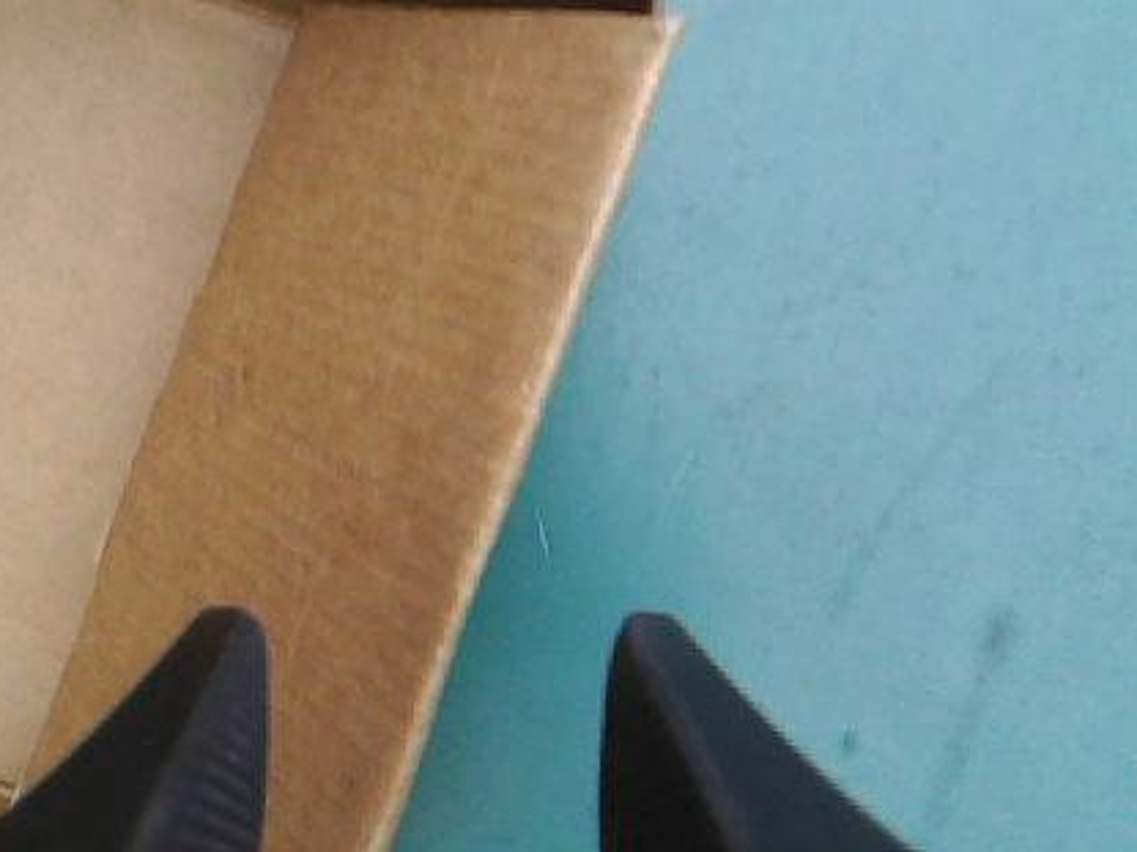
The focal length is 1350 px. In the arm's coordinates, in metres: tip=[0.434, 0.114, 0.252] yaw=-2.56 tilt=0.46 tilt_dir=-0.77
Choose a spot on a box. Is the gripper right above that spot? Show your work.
Box: at (83, 163)
Spot straight below the gripper: (500, 570)
Offset right in the picture ≈ -0.092 m
Offset up in the picture ≈ 0.086 m
Picture right, in the arm's axes = (cos(yaw), sin(yaw)) = (cos(-2.56), sin(-2.56)) = (-0.836, -0.549)
Picture up, in the arm's axes = (-sin(yaw), cos(yaw)) = (0.549, -0.836)
Move = offset right * picture right + offset up * picture up = -0.092 * (-0.836, -0.549) + 0.086 * (0.549, -0.836) = (0.124, -0.021) m
Goal = tip + move = (0.434, 0.114) + (0.124, -0.021) = (0.558, 0.093) m
Distance to move = sqrt(0.124^2 + (-0.021)^2) = 0.126 m
Lined up (within 0.02 m)? 0.126 >= 0.02, so no
